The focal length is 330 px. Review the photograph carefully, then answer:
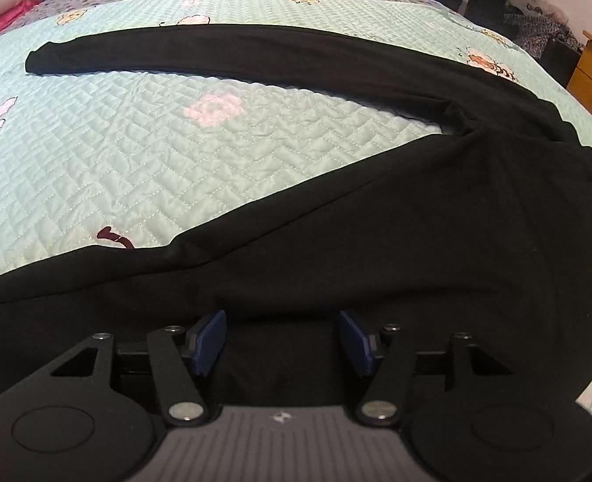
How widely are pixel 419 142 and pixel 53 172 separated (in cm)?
29.3

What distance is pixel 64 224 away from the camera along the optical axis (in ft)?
0.573

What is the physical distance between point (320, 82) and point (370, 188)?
6.34 inches

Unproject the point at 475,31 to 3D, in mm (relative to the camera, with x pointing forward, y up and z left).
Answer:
(671, 580, -508)

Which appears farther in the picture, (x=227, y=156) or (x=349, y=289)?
(x=227, y=156)

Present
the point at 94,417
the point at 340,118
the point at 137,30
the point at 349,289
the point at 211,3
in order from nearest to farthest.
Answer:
1. the point at 94,417
2. the point at 349,289
3. the point at 340,118
4. the point at 137,30
5. the point at 211,3

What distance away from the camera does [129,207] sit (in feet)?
0.624

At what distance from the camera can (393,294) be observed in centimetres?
16.4

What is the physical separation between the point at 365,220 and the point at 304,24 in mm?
448

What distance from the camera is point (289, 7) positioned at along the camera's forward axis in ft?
1.749

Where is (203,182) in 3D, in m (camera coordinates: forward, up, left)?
(0.210, 0.039, 0.062)

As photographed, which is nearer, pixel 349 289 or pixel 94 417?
pixel 94 417

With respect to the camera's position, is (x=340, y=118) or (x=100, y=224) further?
(x=340, y=118)

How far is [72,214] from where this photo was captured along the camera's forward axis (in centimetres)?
18.1

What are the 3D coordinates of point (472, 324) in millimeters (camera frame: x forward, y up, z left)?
(158, -46, -98)

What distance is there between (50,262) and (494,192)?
0.998 ft

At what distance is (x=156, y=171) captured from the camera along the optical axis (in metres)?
0.212

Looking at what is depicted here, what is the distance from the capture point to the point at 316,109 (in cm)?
27.7

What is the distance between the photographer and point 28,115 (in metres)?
0.254

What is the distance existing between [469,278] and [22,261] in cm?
27.6

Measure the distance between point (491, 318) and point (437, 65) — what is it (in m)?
0.378

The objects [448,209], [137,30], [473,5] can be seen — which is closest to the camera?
[448,209]

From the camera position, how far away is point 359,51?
371mm
